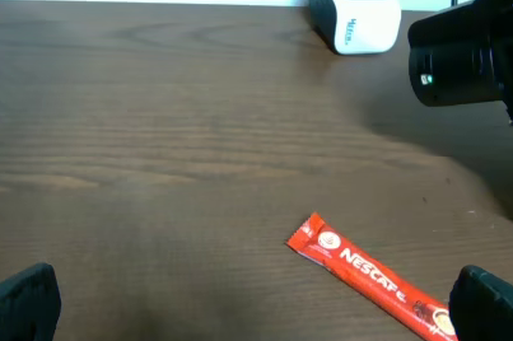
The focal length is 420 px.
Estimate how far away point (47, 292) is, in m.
0.098
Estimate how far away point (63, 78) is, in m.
0.415
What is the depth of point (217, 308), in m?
0.248
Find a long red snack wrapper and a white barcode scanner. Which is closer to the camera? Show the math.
Long red snack wrapper: pixel (318, 243), depth ≈ 28.1 cm
White barcode scanner: pixel (355, 12), depth ≈ 48.1 cm
Comparison: 28.1 < 48.1
Answer: long red snack wrapper
